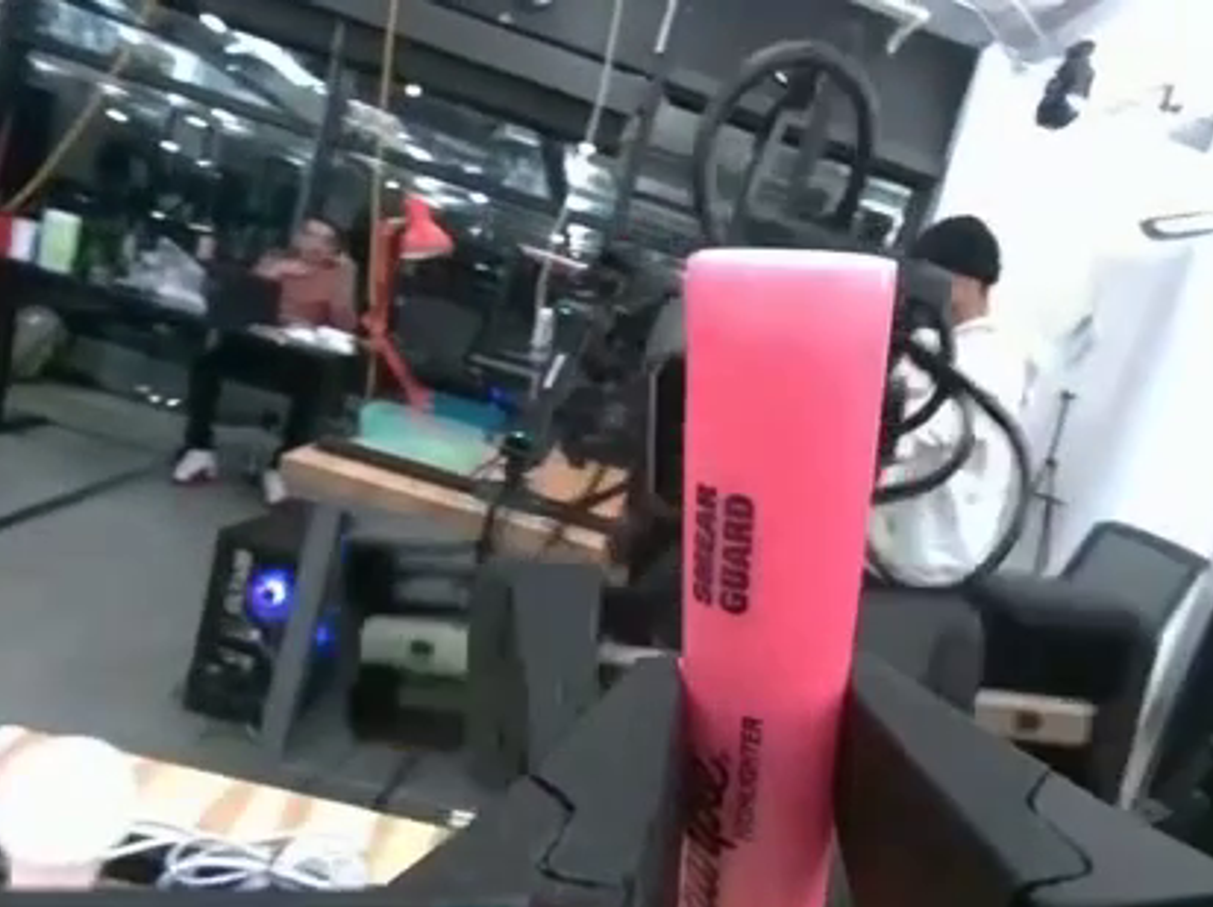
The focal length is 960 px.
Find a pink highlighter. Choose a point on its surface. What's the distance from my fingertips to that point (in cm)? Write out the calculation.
Where the fingertips would meet: at (764, 703), depth: about 11.0 cm
Pink highlighter: at (791, 306), depth: about 7.9 cm
Ahead = object depth - fingertip depth = 7.9 - 11.0 = -3.1 cm
Right of the fingertips: about 0.0 cm
Down from the fingertips: about -3.8 cm
Straight-line distance = sqrt(ahead^2 + right^2 + down^2) = sqrt((-3.1)^2 + 0.0^2 + (-3.8)^2) = 4.9 cm
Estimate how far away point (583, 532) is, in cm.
177.2
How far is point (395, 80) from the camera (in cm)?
432.2
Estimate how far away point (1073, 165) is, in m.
4.15
